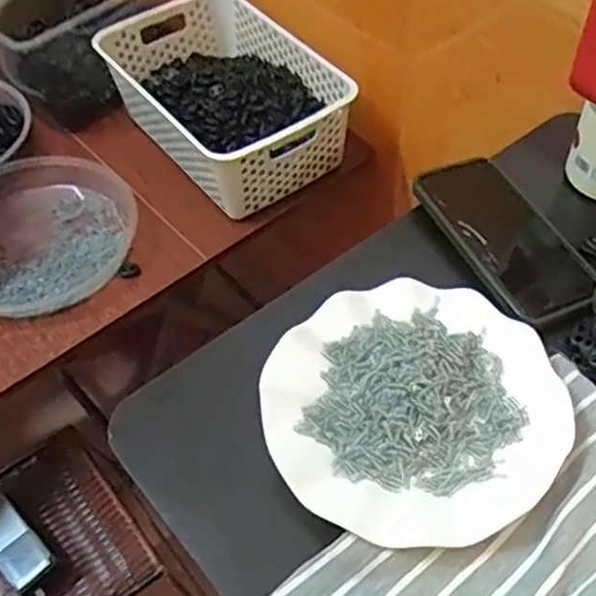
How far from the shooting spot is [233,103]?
2.833 ft

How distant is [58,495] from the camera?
0.833 meters

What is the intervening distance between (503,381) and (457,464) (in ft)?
0.221

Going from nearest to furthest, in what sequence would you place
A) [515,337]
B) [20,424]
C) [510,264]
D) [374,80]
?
[515,337] → [510,264] → [374,80] → [20,424]

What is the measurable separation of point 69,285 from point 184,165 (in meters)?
0.208

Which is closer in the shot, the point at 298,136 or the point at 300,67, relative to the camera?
the point at 298,136

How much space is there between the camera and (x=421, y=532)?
36.5cm

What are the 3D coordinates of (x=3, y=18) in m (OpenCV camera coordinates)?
(-0.519, -0.491, 1.270)

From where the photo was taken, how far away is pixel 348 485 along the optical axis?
38.8cm

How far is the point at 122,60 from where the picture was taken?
930 millimetres

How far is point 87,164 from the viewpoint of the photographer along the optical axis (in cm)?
91.2

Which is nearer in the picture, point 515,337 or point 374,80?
point 515,337

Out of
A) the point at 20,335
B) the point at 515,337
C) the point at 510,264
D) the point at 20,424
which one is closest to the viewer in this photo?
the point at 515,337

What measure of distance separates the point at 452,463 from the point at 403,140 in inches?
21.78

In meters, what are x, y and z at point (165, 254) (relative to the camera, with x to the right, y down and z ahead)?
(-0.155, -0.050, 0.811)

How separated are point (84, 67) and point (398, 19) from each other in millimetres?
465

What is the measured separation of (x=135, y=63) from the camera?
0.946 meters

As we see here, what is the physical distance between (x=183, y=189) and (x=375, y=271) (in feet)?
1.483

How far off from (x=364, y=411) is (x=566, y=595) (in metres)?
0.156

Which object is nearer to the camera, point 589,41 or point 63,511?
point 589,41

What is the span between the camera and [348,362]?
0.442 m

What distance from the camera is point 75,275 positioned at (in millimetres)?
801

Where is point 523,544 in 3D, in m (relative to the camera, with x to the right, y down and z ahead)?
(0.131, 0.143, 0.369)
